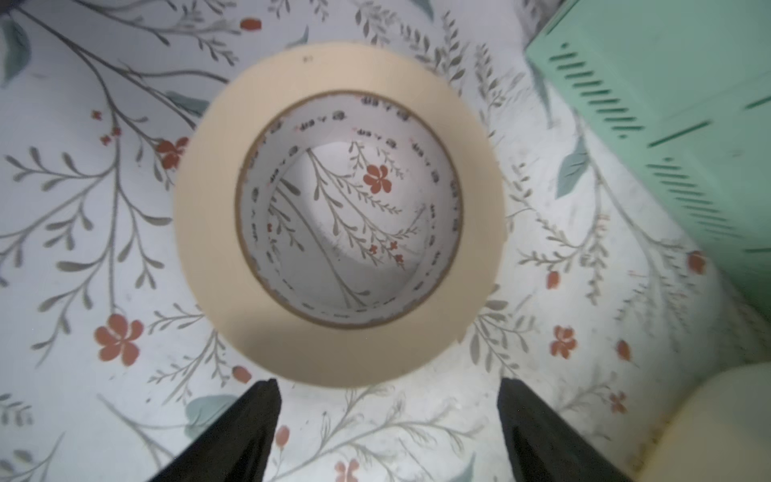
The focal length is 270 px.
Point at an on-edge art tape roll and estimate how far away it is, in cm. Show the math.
Pixel: (287, 303)
Opposite edges: (324, 44), (355, 385)
Apparent size = sqrt((355 - 324)^2 + (385 - 44)^2) = 342 px
Real size ≈ 11.5 cm
Distance = focal length * real size / apparent size = 270 * 11.5 / 342 = 9.1 cm
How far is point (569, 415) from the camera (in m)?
0.141
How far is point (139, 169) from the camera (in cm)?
11.6
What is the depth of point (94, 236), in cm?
11.1
